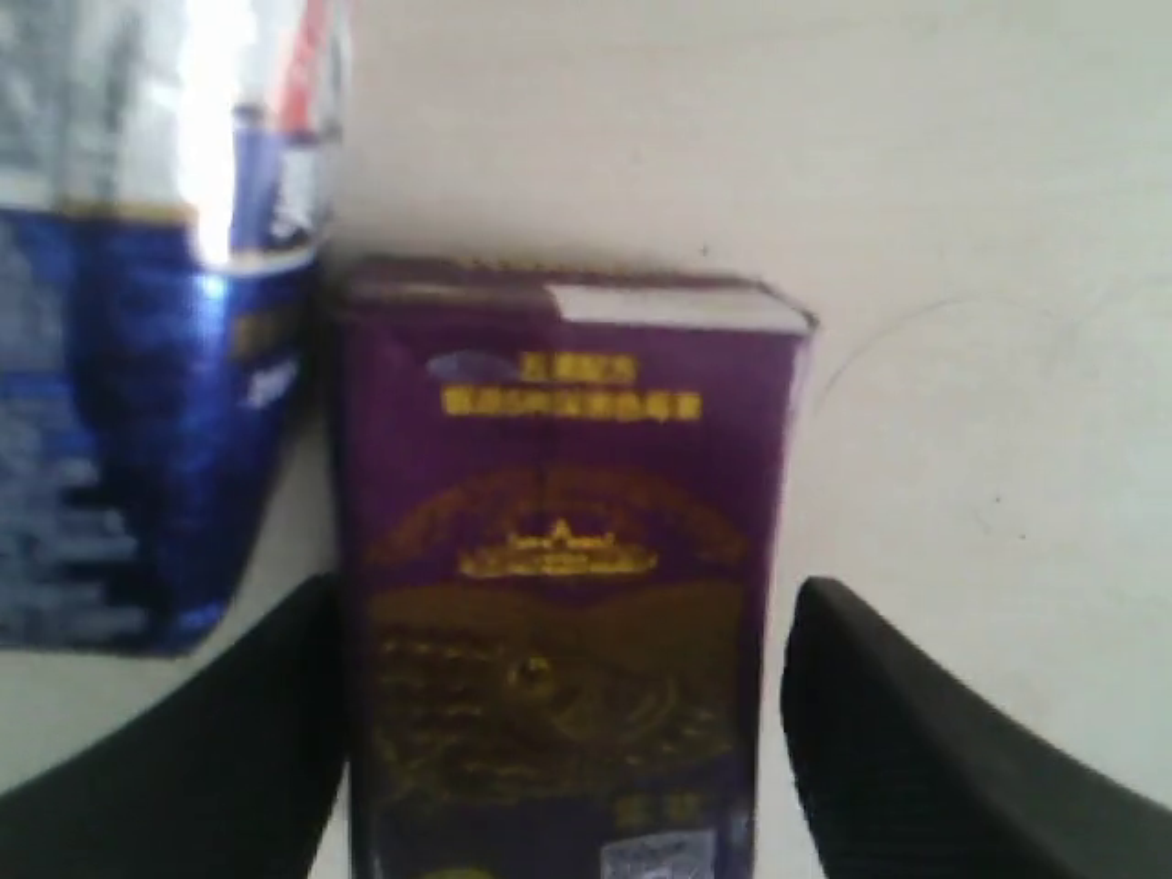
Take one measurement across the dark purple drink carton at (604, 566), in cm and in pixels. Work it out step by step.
Real size ~ 4.4 cm
Edges: (341, 566), (770, 566)
Apparent size = 770 - 341 = 429 px
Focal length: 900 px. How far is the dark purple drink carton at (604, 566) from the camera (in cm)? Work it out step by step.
Distance from the camera = focal length * real size / apparent size = 900 * 4.4 / 429 = 9.2 cm
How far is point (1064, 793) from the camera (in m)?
0.071
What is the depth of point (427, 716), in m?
0.093
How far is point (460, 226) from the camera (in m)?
0.116
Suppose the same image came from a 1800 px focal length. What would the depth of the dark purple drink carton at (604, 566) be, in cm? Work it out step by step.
Distance from the camera = focal length * real size / apparent size = 1800 * 4.4 / 429 = 18.5 cm
